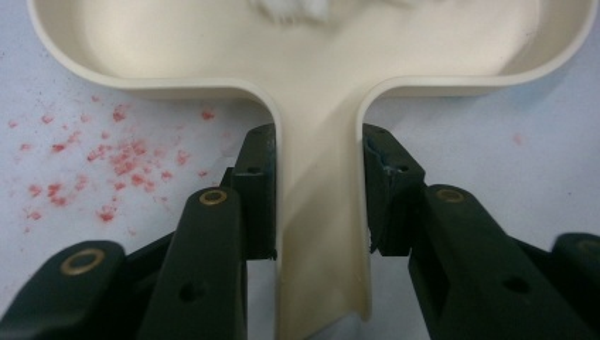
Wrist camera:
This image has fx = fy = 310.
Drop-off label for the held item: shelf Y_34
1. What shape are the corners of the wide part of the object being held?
The corners are rounded.
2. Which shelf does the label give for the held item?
The label gives shelf Y_34.
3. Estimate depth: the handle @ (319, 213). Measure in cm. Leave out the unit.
9.1
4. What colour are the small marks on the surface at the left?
Red or pinkish red
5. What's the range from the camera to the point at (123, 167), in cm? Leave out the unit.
10.8
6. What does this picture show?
A black gripper is holding the narrow part of a cream-coloured pan-like object above a pale surface with scattered red specks.
